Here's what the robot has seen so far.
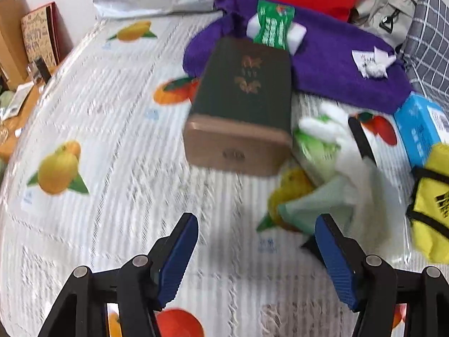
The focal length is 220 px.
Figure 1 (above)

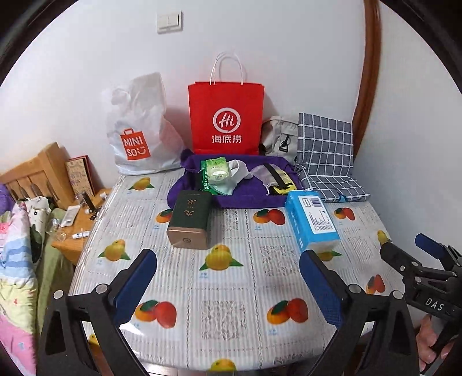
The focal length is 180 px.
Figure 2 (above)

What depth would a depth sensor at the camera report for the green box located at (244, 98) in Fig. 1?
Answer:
0.161 m
